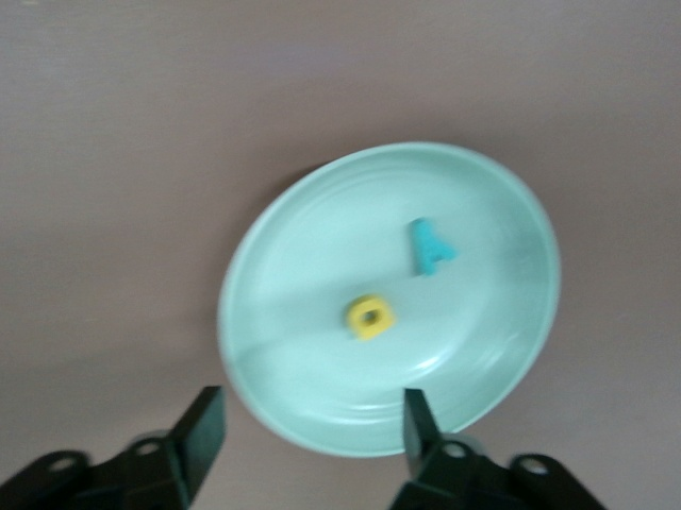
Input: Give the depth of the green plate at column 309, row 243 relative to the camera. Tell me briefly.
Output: Approximately 23.0 cm.
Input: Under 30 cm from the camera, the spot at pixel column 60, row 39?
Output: yes
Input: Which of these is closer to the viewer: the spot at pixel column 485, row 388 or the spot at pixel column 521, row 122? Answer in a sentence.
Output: That would be the spot at pixel column 521, row 122.
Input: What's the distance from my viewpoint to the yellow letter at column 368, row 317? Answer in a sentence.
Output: The yellow letter at column 368, row 317 sits about 25.4 cm away.
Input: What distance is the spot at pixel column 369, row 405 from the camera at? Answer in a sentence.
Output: Its depth is about 27.6 cm.
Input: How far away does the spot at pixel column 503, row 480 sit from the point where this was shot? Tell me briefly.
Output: About 10.5 cm.
